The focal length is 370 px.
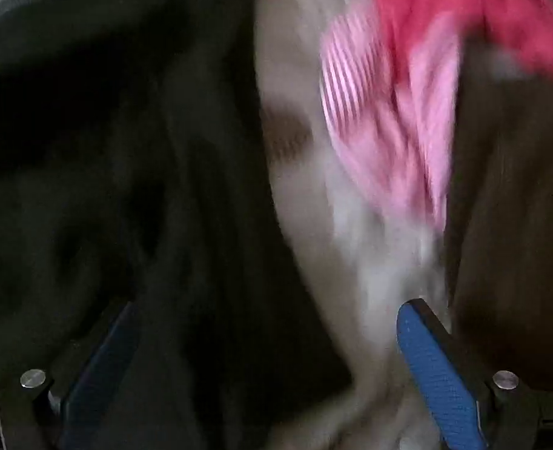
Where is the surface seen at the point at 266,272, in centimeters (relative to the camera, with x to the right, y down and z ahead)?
(-0.4, 2.0, 15.5)

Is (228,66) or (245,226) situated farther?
(228,66)

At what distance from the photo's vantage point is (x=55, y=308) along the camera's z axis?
0.127 meters

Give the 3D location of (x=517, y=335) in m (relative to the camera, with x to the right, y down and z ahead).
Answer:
(0.086, 0.041, 0.110)

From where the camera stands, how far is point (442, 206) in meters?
0.168

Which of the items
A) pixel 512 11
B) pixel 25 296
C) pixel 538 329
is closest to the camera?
pixel 538 329

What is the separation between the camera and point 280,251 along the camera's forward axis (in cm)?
16.1

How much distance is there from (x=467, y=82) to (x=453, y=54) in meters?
0.015

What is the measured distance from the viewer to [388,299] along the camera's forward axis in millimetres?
158

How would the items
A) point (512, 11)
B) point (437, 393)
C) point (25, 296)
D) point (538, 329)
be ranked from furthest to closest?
point (512, 11) > point (25, 296) > point (538, 329) > point (437, 393)

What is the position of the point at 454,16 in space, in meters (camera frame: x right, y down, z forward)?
(0.093, -0.105, 0.153)

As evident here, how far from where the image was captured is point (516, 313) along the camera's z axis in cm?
11.4

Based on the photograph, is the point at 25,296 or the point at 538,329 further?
the point at 25,296

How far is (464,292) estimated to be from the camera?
0.460ft

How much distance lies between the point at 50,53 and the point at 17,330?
0.483 ft

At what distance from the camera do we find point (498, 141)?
146 millimetres

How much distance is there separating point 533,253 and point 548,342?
0.117ft

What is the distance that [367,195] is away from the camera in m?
0.176

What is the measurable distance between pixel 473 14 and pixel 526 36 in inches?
1.47

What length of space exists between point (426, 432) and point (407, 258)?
0.083 metres

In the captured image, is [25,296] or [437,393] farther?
[25,296]

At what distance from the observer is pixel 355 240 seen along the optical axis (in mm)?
169

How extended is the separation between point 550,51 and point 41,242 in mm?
272
